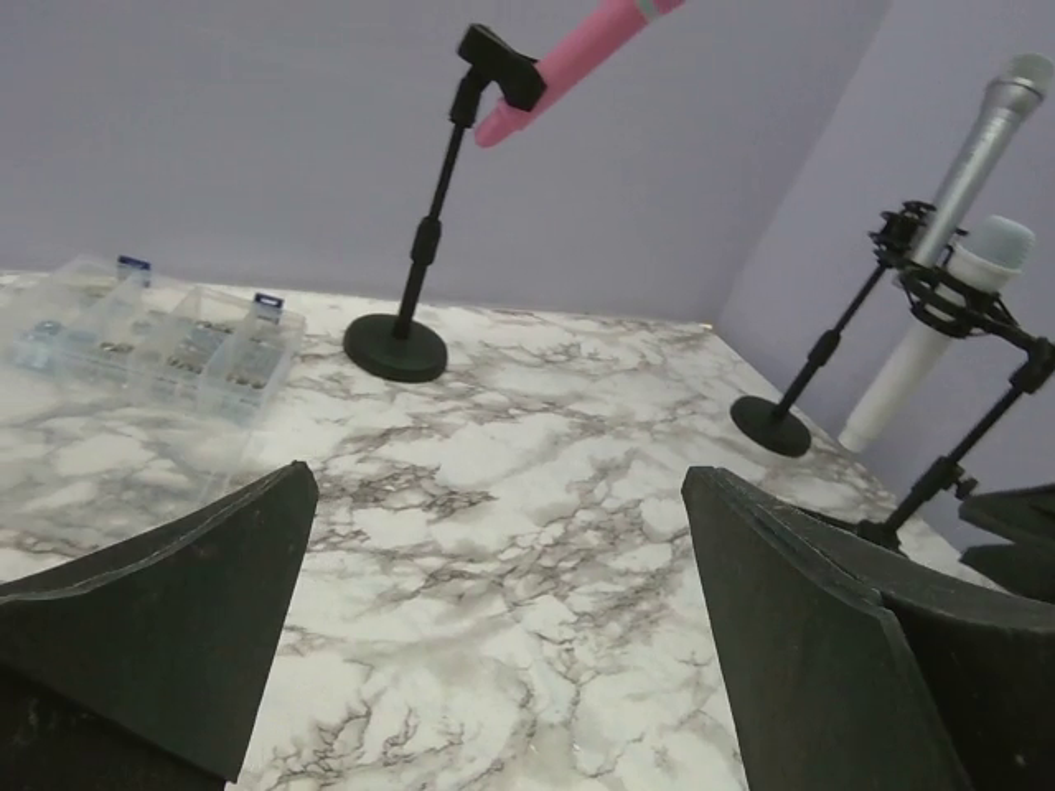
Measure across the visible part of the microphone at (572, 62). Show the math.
True span ≈ 3.1 cm
Edges: (559, 44), (584, 77)
Apparent span = sqrt((584 - 559)^2 + (77 - 44)^2) = 41 px
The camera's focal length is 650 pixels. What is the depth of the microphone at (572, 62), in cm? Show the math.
Depth = focal length * true span / apparent span = 650 * 3.1 / 41 = 49.1 cm
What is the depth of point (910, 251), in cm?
62.9
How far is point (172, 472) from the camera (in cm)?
45.6
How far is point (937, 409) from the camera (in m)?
0.810
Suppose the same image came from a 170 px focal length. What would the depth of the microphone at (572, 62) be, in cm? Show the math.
Depth = focal length * true span / apparent span = 170 * 3.1 / 41 = 12.9 cm
